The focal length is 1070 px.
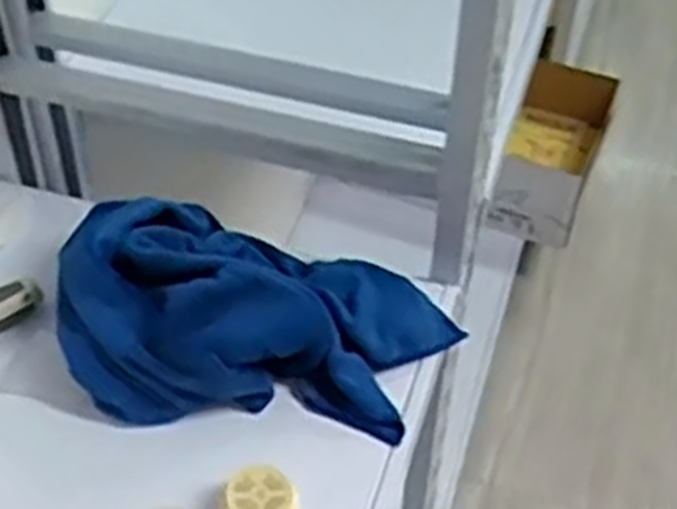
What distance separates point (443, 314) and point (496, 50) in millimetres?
199

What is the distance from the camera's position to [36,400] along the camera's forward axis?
0.735 metres

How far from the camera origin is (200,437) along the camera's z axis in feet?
2.417

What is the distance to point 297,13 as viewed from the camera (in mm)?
802

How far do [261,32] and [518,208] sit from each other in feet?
4.196

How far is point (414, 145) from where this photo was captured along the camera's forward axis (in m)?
0.777

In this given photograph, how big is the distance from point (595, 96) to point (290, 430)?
1654 millimetres

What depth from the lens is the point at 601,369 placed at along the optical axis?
2134mm

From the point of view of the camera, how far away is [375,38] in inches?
30.42

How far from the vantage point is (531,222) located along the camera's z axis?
2057 millimetres

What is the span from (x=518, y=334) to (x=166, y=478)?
1.384 m

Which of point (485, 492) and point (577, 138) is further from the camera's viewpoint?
point (577, 138)

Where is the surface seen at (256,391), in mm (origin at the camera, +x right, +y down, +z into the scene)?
(-54, 90, 704)

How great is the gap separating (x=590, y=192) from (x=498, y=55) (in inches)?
61.50

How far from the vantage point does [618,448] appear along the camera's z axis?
2.013 meters

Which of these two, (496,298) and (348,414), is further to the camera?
(496,298)

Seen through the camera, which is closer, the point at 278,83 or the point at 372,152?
the point at 372,152

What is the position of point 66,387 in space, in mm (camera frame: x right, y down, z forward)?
(-188, 92, 737)

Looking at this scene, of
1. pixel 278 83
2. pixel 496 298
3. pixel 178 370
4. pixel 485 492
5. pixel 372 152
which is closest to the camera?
pixel 178 370

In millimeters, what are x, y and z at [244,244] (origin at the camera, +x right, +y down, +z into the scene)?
(-66, -7, 751)

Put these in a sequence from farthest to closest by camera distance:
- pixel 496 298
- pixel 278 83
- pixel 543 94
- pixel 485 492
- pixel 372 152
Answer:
1. pixel 543 94
2. pixel 496 298
3. pixel 485 492
4. pixel 278 83
5. pixel 372 152

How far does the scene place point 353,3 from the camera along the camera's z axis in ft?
2.492

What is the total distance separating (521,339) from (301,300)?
1391 mm
